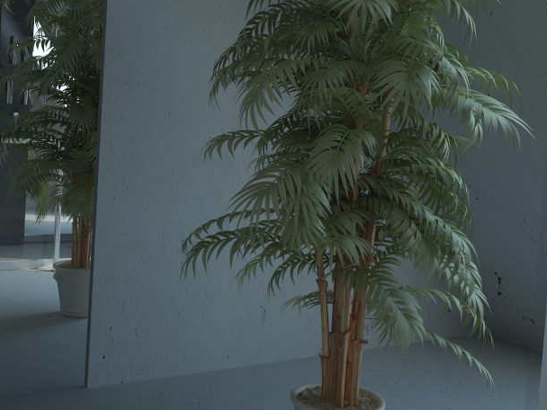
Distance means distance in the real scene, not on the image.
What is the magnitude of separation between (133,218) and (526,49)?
160cm

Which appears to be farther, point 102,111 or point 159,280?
point 159,280

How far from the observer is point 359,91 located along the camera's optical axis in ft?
7.35

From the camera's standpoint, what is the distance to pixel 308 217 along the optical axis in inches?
78.0

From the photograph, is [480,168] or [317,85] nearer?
[317,85]

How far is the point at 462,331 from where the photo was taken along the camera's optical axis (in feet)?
14.1

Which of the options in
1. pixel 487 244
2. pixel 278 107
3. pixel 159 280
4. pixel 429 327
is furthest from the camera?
pixel 429 327

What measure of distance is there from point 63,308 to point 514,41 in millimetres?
1939

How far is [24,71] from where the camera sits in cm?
283

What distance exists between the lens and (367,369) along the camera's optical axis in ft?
11.9

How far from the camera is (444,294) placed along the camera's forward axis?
2.42 metres

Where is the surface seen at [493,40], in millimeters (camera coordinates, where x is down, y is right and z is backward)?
(-607, 812, -2952)

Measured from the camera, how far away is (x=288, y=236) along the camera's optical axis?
6.52 feet

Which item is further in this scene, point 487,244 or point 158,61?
point 487,244

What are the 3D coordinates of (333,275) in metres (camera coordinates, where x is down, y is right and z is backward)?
(0.20, 0.17, -2.26)

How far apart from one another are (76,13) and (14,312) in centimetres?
113

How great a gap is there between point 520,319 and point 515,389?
0.61m

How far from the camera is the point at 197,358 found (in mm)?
3384

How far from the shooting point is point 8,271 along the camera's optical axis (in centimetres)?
289

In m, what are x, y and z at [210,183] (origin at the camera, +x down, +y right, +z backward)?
(-0.09, -0.26, -3.31)

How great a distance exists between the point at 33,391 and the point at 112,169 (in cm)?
88

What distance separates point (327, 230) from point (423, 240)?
26 centimetres

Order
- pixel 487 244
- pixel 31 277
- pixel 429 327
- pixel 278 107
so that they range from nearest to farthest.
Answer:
pixel 31 277
pixel 278 107
pixel 487 244
pixel 429 327
